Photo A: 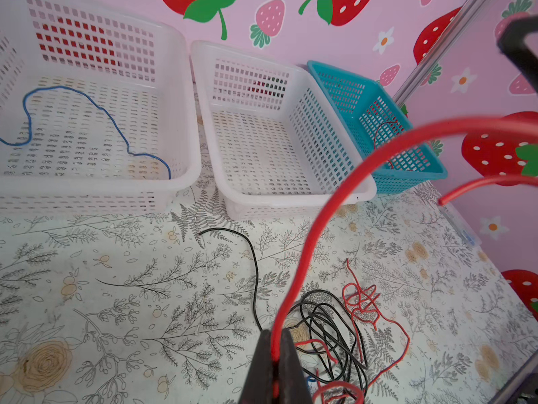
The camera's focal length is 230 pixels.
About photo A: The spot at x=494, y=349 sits 40.2 centimetres from the camera.
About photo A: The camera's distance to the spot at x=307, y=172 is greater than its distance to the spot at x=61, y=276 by 23.1 centimetres.
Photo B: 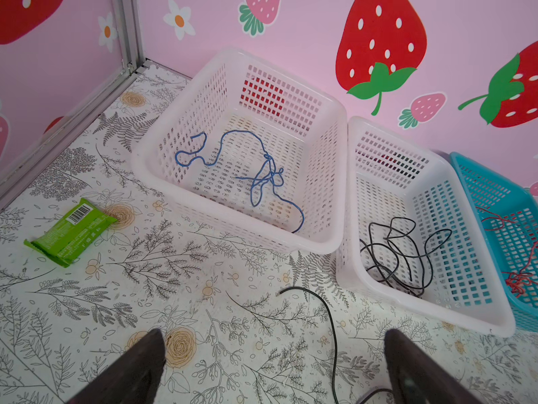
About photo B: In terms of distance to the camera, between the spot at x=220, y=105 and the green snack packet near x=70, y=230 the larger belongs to the spot at x=220, y=105.
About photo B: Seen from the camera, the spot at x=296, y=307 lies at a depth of 32.4 centimetres.
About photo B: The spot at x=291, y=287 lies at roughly 33.9 centimetres from the camera.
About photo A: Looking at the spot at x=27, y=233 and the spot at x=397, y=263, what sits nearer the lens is the spot at x=27, y=233.
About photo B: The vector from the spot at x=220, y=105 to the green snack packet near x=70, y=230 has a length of 30.5 centimetres.
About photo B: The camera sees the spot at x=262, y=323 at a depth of 30.0 centimetres.
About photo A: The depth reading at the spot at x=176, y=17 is 46.9 centimetres.
